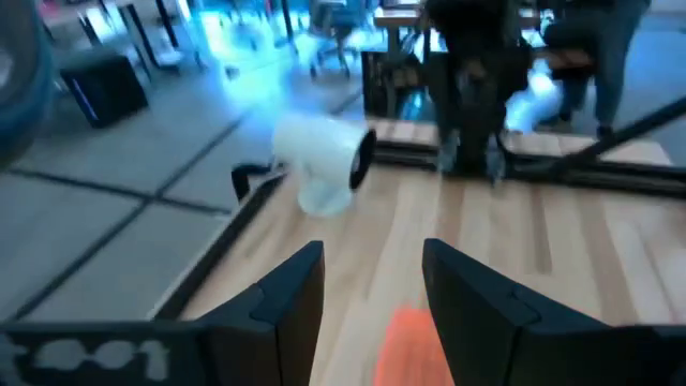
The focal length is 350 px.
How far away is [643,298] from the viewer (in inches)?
17.77

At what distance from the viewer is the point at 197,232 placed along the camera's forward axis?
1.874 metres

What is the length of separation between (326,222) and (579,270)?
0.393 metres

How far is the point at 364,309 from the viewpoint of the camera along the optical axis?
1.549 ft

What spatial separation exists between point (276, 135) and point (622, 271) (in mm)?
557

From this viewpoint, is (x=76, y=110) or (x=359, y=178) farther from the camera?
(x=76, y=110)

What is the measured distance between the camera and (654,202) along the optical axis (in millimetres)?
594

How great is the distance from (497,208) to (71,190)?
2.688 meters

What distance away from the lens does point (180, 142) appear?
2710mm

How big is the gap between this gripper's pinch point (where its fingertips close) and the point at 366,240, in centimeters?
46.6

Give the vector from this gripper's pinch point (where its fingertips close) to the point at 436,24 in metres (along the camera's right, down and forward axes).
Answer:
(0.068, -0.166, 0.185)

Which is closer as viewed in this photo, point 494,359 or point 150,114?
point 494,359

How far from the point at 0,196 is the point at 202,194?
1.424 m

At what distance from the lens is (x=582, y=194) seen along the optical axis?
622mm

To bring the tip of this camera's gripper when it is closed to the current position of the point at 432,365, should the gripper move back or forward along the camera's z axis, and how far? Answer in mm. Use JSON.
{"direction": "forward", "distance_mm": 288}

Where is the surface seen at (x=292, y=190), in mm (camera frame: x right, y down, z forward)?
(-107, -12, 694)

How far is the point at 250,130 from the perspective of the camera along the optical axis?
2.791 metres

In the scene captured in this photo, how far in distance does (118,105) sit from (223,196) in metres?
1.780

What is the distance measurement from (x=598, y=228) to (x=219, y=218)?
1791 millimetres

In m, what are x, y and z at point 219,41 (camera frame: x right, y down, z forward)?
(-1.755, -2.153, 4.791)

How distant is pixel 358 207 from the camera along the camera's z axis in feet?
2.101

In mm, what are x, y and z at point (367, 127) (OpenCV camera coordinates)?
(35, -111, 558)

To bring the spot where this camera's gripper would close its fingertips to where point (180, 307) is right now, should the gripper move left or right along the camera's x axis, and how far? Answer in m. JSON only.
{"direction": "left", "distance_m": 0.245}

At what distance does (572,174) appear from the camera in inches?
25.43

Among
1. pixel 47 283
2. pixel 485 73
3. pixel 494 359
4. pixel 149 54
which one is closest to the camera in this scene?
pixel 494 359

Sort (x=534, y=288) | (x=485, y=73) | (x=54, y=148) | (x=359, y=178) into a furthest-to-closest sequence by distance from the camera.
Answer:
1. (x=54, y=148)
2. (x=359, y=178)
3. (x=534, y=288)
4. (x=485, y=73)
